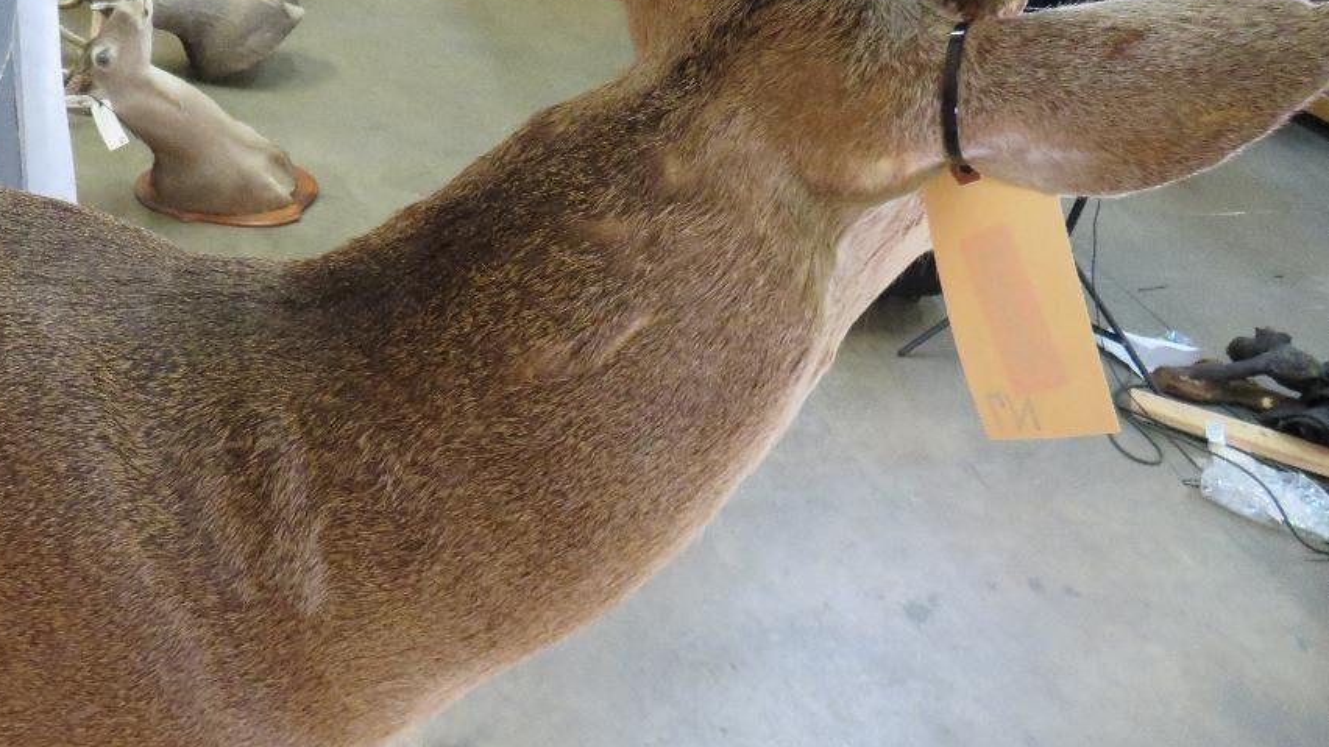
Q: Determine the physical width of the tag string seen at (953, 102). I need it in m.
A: 0.008 metres
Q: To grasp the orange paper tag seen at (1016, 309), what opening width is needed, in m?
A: 0.062 metres
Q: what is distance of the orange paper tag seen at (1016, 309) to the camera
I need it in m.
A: 0.791 metres
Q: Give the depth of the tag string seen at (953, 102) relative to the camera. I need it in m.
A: 0.727 metres
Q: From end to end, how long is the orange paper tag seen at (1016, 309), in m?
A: 0.135 metres
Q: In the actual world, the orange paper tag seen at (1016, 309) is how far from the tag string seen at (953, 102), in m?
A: 0.120 metres
